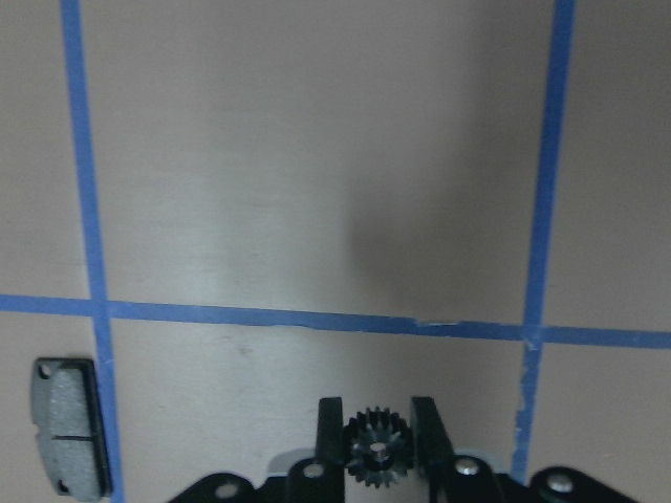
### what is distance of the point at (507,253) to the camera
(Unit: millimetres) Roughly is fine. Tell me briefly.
The camera is separated from the point at (507,253) by 257 millimeters.

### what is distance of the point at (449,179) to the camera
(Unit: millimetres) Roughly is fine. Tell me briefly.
The camera is separated from the point at (449,179) by 250 millimeters.

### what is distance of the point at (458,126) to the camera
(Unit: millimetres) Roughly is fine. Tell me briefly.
The camera is separated from the point at (458,126) by 244 millimeters.

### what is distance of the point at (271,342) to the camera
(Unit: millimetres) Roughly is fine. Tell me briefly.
The camera is separated from the point at (271,342) by 273 millimeters.

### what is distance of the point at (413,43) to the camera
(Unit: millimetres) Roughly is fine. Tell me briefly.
The camera is separated from the point at (413,43) by 236 millimeters.

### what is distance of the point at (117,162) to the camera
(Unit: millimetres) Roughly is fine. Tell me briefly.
The camera is separated from the point at (117,162) by 255 millimeters.

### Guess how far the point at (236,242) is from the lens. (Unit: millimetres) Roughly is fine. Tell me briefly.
From the viewpoint of this photo, the point at (236,242) is 262 millimeters away.

